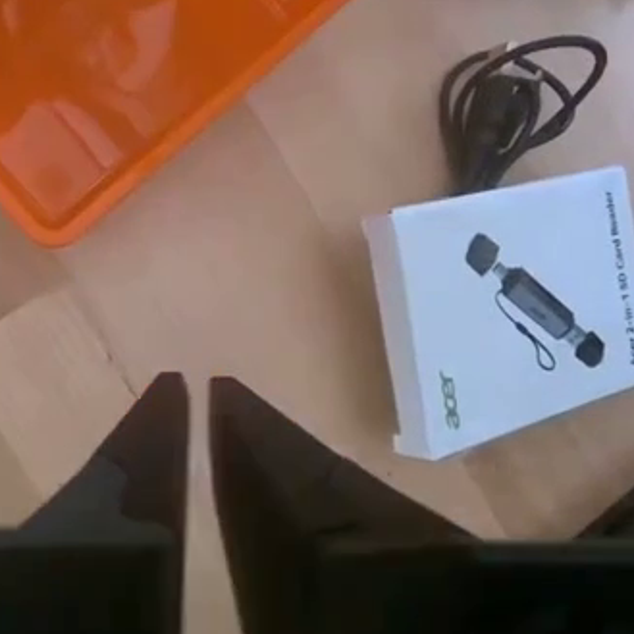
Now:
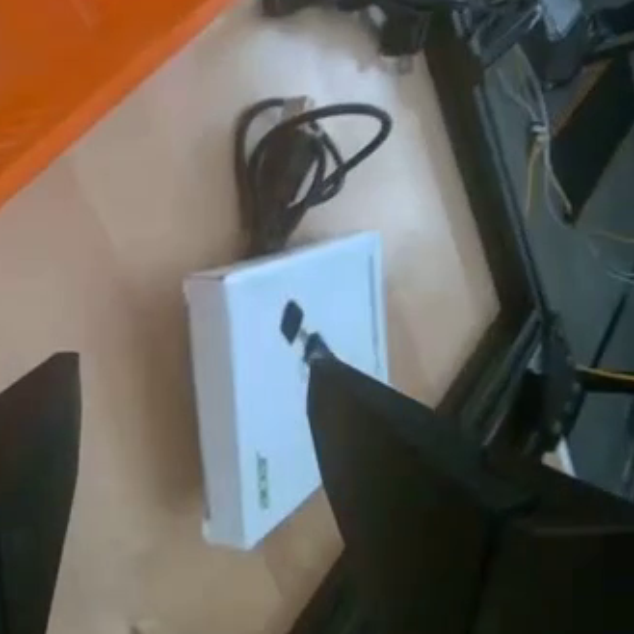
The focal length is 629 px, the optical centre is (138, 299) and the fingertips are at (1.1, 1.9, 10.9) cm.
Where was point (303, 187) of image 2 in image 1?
[517, 131]
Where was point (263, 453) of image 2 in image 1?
[447, 373]
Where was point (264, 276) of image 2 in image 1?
[442, 210]
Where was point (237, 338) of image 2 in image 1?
[407, 265]
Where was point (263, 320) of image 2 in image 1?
[440, 251]
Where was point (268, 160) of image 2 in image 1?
[472, 110]
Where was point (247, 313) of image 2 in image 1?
[418, 243]
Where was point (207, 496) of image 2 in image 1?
[395, 413]
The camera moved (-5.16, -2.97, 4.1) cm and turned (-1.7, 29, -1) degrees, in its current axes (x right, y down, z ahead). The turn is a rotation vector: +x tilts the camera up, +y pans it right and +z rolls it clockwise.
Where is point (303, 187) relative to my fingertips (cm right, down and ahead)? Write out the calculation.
Match in image 1: (517, 131)
Lens distortion: small
Without the rotation = (517, 131) rotated by (1.7, -29, 1) degrees = (165, 140)
Shift in x = 165 - 303 = -138 px
Pixels from centre = 165 - 138 = 27 px
Depth = (focal length * move right - pixels from centre * move ahead) / shift = (629 * (-5.16) - 27 * 4.1) / (-138) = (-3245.64 - 110.7) / (-138) = -3356.34 / (-138) = 24.3 cm
Right of the camera = (x - centre x) * depth / focal length = (303 - 138) * 24.3 / 629 = 6.4 cm
Down from the camera = (y - centre y) * depth / focal length = (187 - 299) * 24.3 / 629 = -4.3 cm
Offset = (right, down, depth) - fingertips = (6.4, -4.3, 24.3) - (1.1, 1.9, 10.9) = (5.3, -6.2, 13.4) cm
Would closing now pinch that exact spot? no
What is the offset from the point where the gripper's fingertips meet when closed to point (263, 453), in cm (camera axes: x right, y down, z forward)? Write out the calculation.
Match in image 1: (447, 373)
Lens distortion: small
Without the rotation = (447, 373) rotated by (1.7, -29, 1) degrees = (105, 349)
Shift in x = 105 - 263 = -158 px
Pixels from centre = 105 - 138 = -33 px
Depth = (focal length * move right - pixels from centre * move ahead) / shift = (629 * (-5.16) - (-33) * 4.1) / (-158) = (-3245.64 - (-135.3)) / (-158) = -3110.34 / (-158) = 19.7 cm
Right of the camera = (x - centre x) * depth / focal length = (263 - 138) * 19.7 / 629 = 3.9 cm
Down from the camera = (y - centre y) * depth / focal length = (453 - 299) * 19.7 / 629 = 4.8 cm
Offset = (right, down, depth) - fingertips = (3.9, 4.8, 19.7) - (1.1, 1.9, 10.9) = (2.8, 2.9, 8.8) cm
Would closing now pinch that exact spot? no
